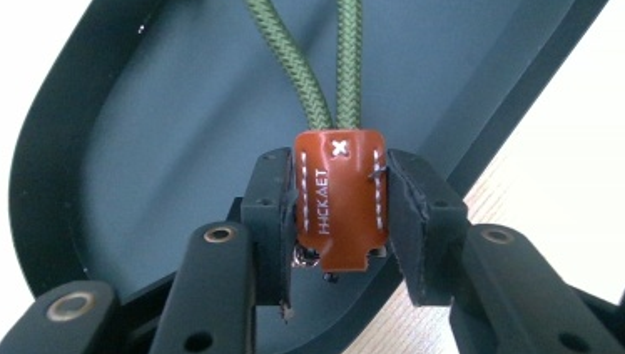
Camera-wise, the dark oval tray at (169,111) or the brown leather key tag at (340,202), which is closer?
brown leather key tag
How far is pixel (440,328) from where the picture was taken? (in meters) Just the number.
0.156
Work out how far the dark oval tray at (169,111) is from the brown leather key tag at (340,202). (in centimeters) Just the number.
10.6
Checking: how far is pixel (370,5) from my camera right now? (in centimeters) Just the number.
15.8
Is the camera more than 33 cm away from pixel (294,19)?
No.
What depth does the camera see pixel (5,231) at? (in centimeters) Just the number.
17.6
